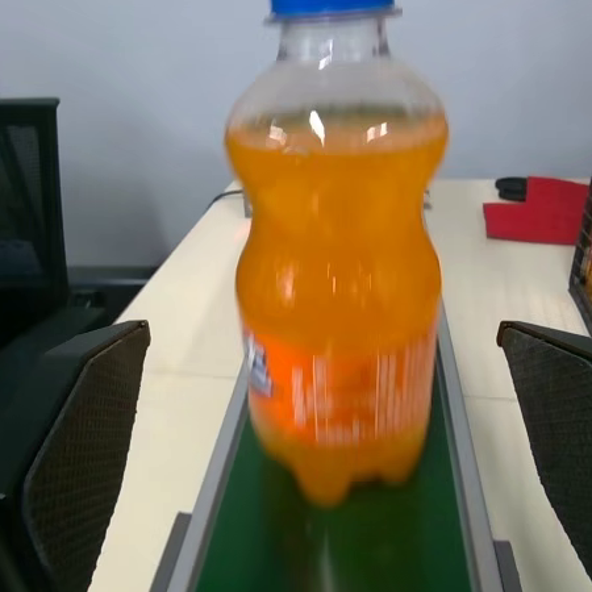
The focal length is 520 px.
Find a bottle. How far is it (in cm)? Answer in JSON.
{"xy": [365, 325], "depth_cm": 14.6}
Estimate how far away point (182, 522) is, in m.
0.176
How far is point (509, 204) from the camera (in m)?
0.528
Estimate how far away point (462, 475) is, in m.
0.177
